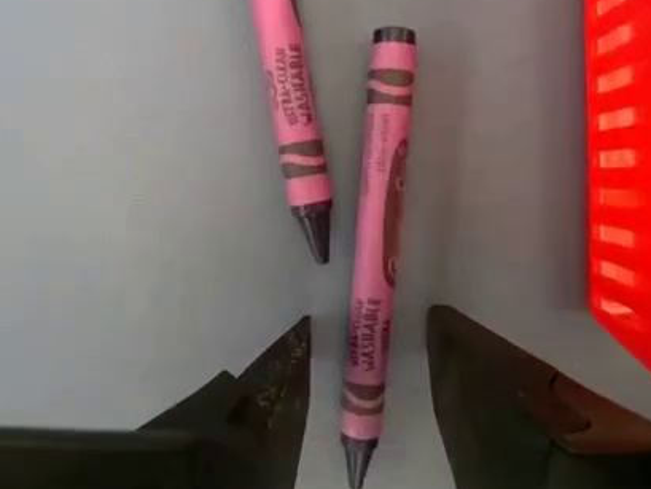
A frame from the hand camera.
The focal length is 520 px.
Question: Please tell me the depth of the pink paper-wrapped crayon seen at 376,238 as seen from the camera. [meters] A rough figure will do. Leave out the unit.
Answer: 0.10

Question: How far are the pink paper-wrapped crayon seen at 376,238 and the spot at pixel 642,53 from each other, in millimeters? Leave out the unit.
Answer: 54

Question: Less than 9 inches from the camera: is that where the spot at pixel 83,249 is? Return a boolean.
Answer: true

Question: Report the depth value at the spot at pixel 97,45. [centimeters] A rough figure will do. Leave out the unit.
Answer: 10

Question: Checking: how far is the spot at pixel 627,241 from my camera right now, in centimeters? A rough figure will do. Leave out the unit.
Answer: 9

